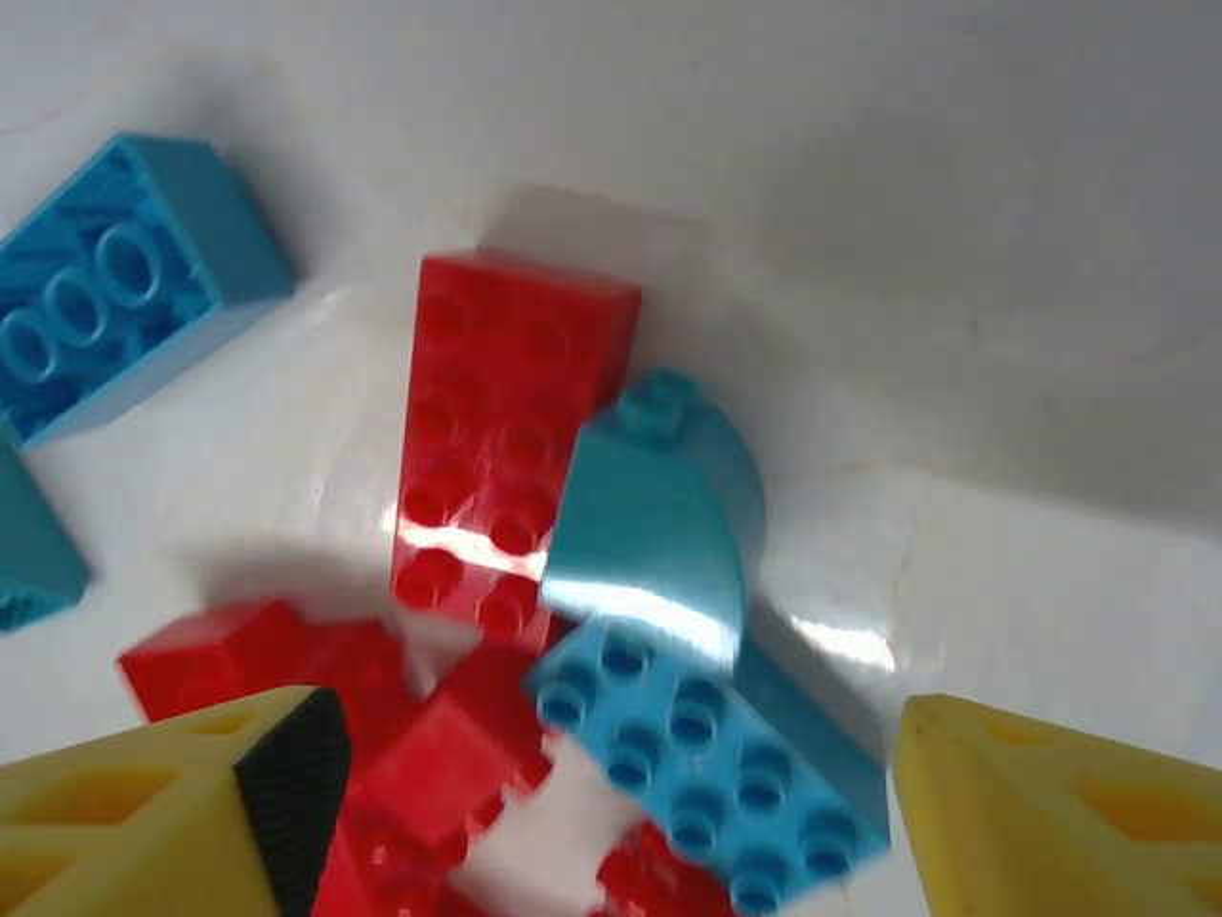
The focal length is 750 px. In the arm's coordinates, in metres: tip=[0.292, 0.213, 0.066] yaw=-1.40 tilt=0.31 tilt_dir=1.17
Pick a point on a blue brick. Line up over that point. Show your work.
Blue brick: at (716, 755)
Spot straight below the gripper: (651, 648)
Offset right in the picture ≈ 0.009 m
Offset up in the picture ≈ -0.027 m
Picture right, in the arm's axes = (cos(yaw), sin(yaw)) = (cos(-1.40), sin(-1.40)) = (0.170, -0.985)
Picture up, in the arm's axes = (-sin(yaw), cos(yaw)) = (0.985, 0.170)
Move = offset right × picture right + offset up × picture up = 0.009 × (0.170, -0.985) + (-0.027) × (0.985, 0.170) = (-0.025, -0.013) m
Target = tip + move = (0.292, 0.213) + (-0.025, -0.013) = (0.267, 0.200) m
Length of the move = √((-0.025)² + (-0.013)²) = 0.028 m
Lined up before moving (within 0.02 m)? 0.028 ≥ 0.02, so no
